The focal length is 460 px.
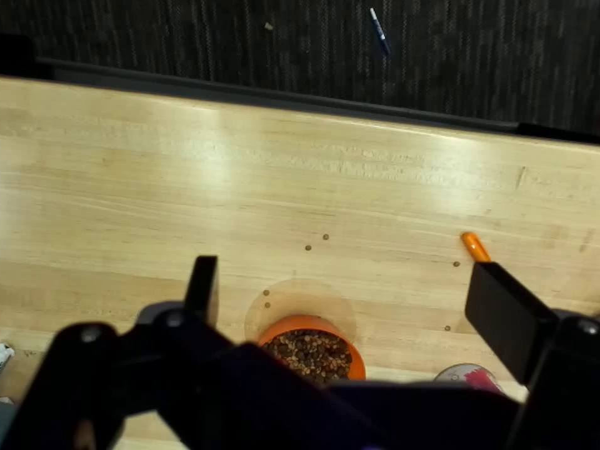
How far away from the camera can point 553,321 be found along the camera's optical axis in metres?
0.129

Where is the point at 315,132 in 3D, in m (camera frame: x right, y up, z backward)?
(0.015, 0.090, -0.445)

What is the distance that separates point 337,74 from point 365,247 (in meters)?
0.990

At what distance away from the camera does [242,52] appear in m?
1.319

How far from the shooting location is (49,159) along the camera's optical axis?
1.434 feet

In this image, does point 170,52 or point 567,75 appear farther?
point 567,75

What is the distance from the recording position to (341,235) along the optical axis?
477mm

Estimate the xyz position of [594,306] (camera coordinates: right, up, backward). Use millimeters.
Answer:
(308, -86, -511)

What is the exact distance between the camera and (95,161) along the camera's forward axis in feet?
1.445

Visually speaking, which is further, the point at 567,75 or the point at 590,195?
the point at 567,75

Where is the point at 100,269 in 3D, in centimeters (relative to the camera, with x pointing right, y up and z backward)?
(-21.4, -4.7, -47.6)

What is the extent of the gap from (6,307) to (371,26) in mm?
1183

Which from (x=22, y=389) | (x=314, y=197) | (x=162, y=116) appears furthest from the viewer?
(x=22, y=389)

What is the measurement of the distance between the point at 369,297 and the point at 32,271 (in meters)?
0.364

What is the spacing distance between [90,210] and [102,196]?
0.021m

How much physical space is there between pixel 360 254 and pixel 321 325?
8.5cm

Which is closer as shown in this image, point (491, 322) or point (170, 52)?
point (491, 322)

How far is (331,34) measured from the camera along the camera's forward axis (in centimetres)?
131.8

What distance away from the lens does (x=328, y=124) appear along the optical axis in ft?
1.459

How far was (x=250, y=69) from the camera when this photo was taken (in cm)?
133.5

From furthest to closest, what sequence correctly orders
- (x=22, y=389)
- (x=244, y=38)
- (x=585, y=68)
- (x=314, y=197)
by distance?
(x=585, y=68) > (x=244, y=38) > (x=22, y=389) > (x=314, y=197)

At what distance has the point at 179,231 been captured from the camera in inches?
18.43

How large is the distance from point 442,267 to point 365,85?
0.993m
